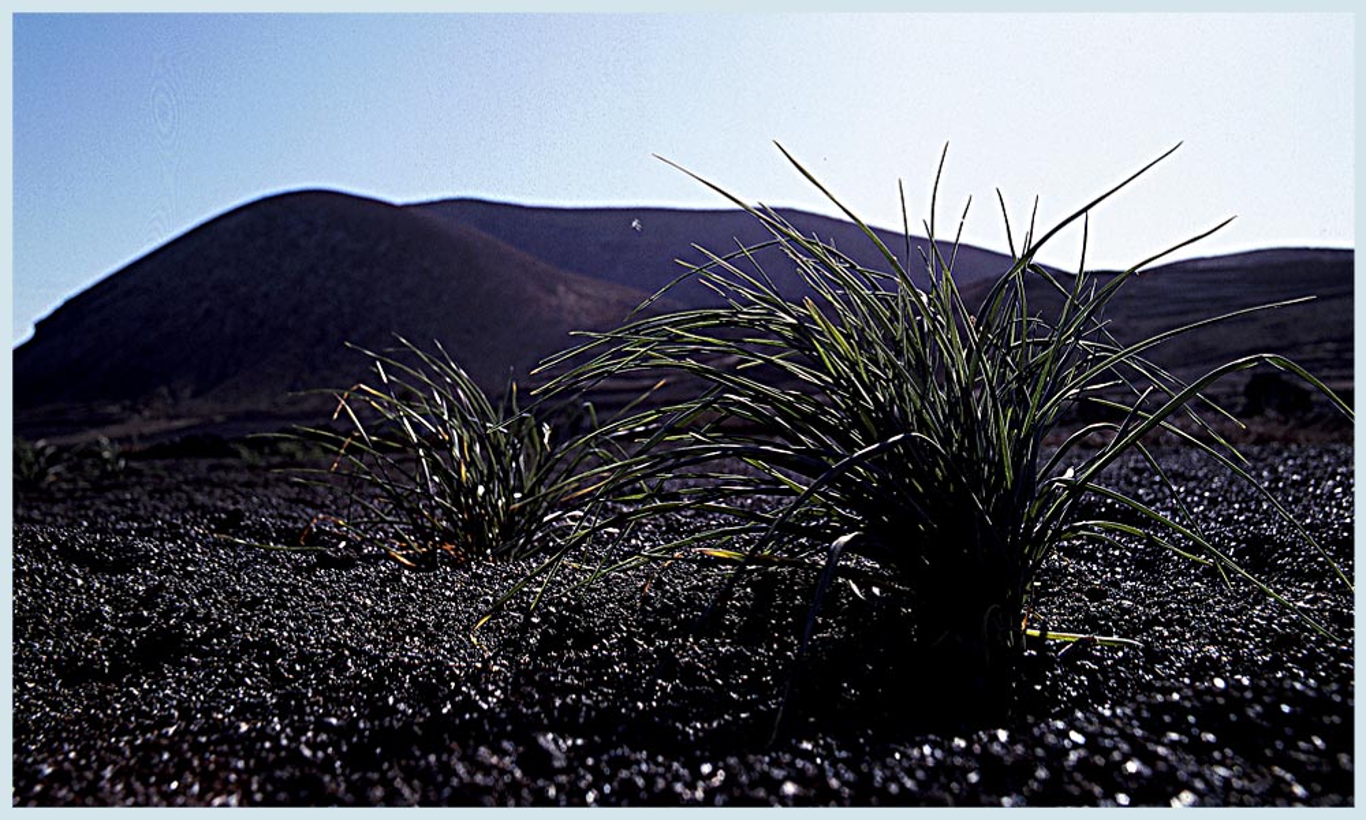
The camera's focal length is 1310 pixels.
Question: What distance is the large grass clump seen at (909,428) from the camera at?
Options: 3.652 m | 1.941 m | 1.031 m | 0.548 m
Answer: 1.031 m

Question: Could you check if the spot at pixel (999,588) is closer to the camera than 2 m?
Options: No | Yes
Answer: Yes

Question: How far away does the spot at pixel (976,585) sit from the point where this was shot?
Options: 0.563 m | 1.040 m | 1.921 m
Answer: 1.040 m

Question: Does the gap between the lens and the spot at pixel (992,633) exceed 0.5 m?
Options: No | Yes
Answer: Yes

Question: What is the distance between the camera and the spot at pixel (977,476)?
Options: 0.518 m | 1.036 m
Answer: 1.036 m

